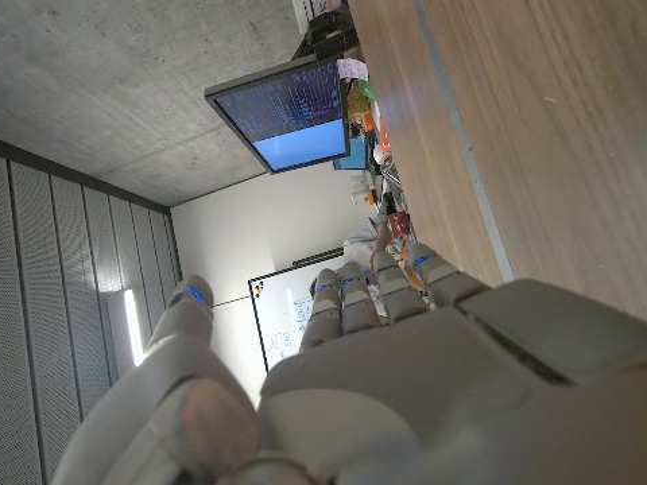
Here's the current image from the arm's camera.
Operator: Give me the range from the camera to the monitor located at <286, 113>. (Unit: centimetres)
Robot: Depth: 95.6 centimetres.
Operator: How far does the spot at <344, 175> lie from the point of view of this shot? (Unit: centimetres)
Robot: 232.2 centimetres.
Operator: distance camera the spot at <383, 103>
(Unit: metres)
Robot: Its depth is about 0.525 metres.
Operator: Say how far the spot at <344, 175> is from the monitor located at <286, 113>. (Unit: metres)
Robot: 1.394 metres
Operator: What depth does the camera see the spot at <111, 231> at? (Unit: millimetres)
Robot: I'd say 1769 millimetres.
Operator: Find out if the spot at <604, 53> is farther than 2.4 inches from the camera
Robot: yes
